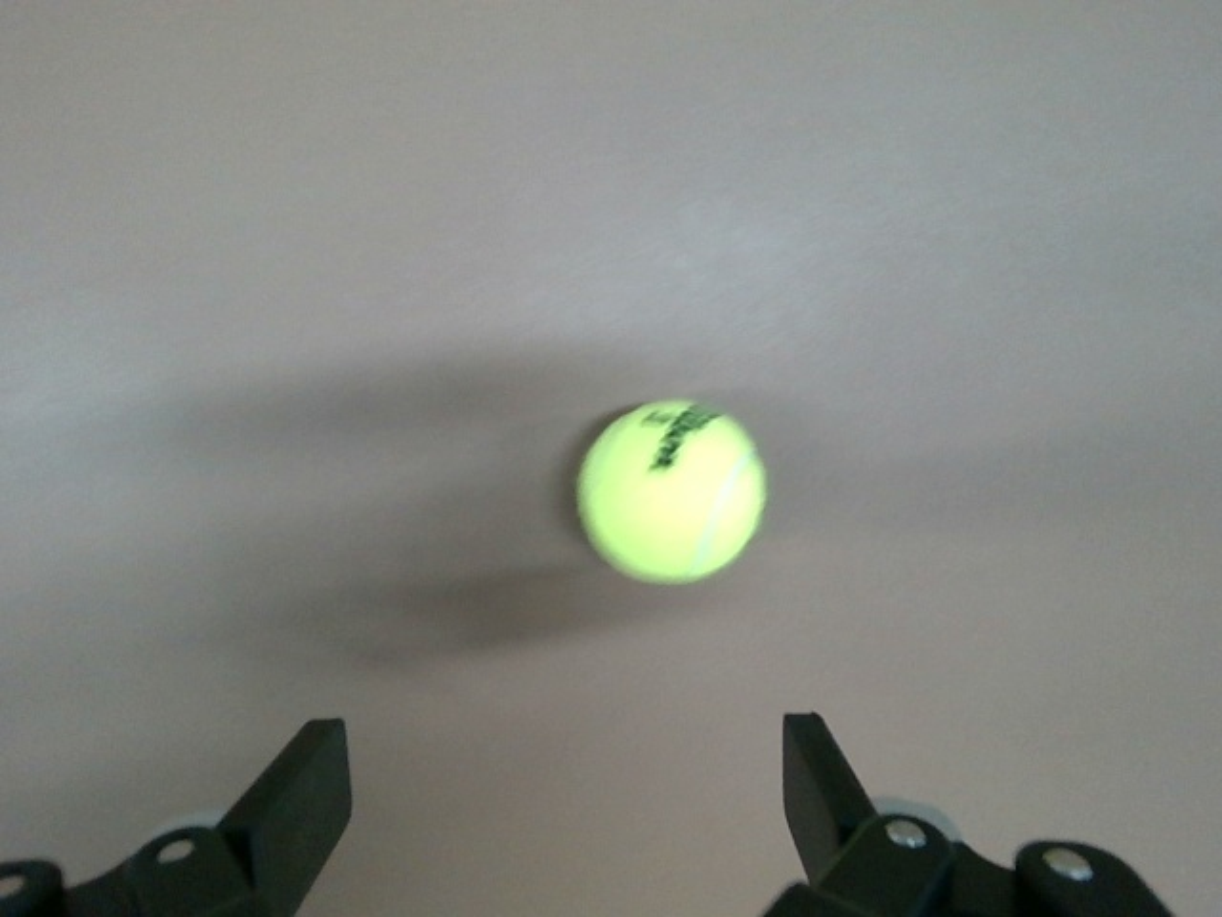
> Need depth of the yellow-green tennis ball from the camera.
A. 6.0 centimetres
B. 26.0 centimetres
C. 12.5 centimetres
B.
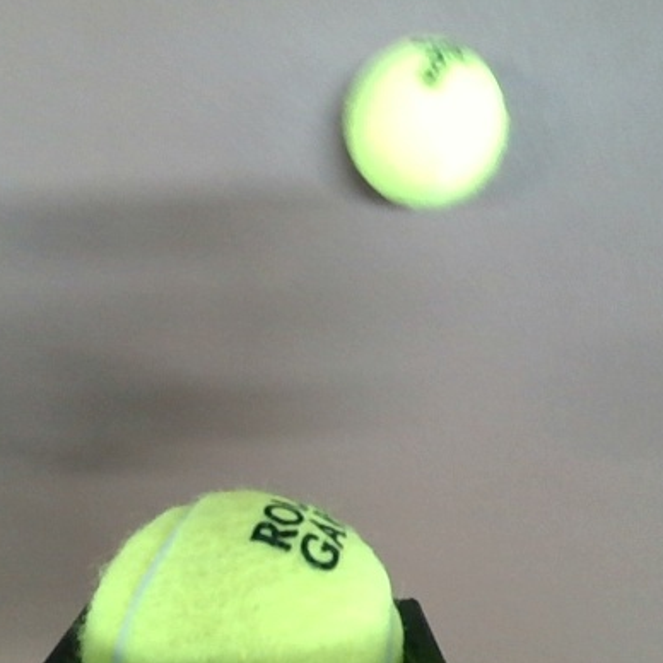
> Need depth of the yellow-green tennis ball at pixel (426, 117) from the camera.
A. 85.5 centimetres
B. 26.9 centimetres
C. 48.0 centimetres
B.
